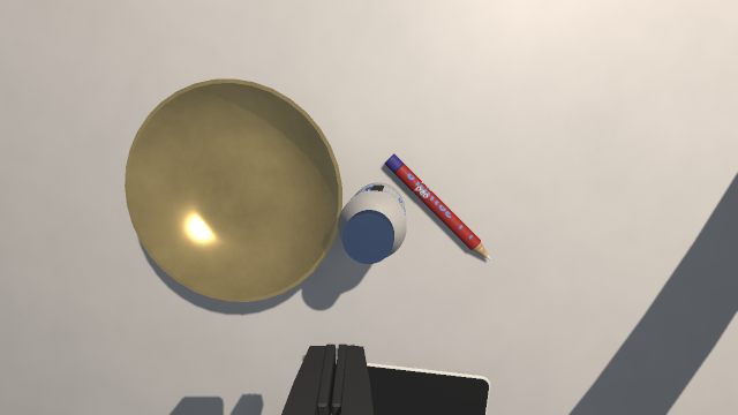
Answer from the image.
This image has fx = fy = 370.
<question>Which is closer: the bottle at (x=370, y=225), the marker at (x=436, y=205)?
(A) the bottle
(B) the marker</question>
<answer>(A) the bottle</answer>
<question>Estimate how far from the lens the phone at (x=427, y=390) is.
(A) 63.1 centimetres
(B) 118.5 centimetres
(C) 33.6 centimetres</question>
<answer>(C) 33.6 centimetres</answer>
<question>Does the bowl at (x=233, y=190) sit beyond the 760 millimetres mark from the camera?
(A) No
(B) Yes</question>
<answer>(A) No</answer>
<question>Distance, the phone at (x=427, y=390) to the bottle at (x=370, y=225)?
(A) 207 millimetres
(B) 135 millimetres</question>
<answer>(A) 207 millimetres</answer>
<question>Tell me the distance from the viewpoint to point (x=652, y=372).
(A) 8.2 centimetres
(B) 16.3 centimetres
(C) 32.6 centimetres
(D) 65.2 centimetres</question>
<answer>(C) 32.6 centimetres</answer>
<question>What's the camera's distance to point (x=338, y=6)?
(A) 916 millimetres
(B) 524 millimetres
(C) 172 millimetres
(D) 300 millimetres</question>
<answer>(D) 300 millimetres</answer>
